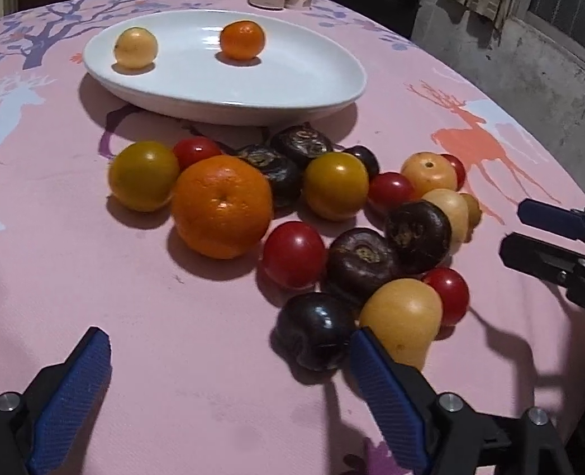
point column 331, row 420 z distance from camera = 0.124 metres.
point column 201, row 423 z distance from camera = 0.112 metres.
point column 471, row 256 z distance from camera = 0.215 metres.
point column 277, row 448 z distance from camera = 0.111 metres.
point column 69, row 96 z distance from camera = 0.230 metres.
point column 507, row 186 z distance from camera = 0.299 metres.
point column 366, row 359 depth (from camera) = 0.106 metres.
